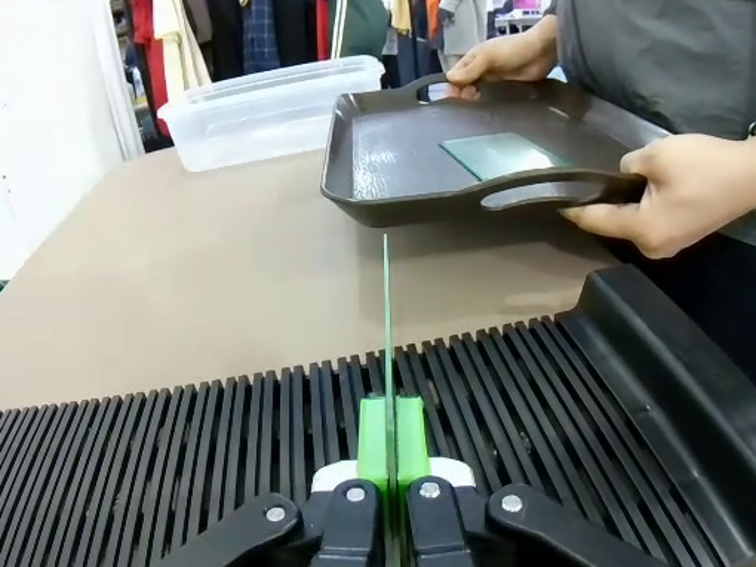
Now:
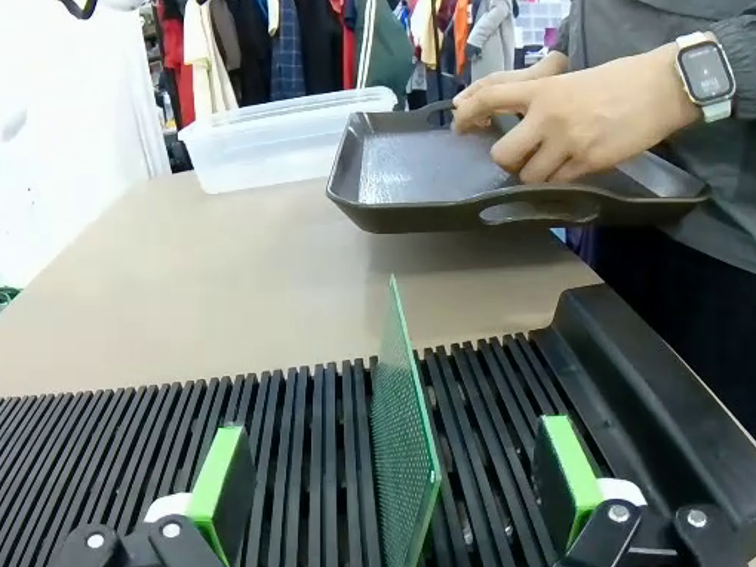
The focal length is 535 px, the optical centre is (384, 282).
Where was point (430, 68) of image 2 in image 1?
[401, 33]
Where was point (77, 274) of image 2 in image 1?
[62, 265]
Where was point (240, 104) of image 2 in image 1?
[213, 77]
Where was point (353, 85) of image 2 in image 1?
[328, 53]
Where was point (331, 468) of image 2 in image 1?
hidden
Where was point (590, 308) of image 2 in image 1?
[619, 290]
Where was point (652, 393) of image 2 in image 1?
[693, 378]
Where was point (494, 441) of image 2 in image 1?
[534, 426]
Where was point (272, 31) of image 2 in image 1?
[243, 2]
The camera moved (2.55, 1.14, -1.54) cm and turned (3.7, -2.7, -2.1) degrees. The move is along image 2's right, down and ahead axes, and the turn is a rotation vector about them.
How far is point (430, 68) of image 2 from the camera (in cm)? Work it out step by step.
In image 1: (401, 33)
Lens distortion: too large to triangulate
Depth ≈ 347.2 cm
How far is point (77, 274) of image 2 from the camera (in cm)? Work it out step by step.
In image 1: (62, 265)
Lens distortion: too large to triangulate
Depth ≈ 55.0 cm
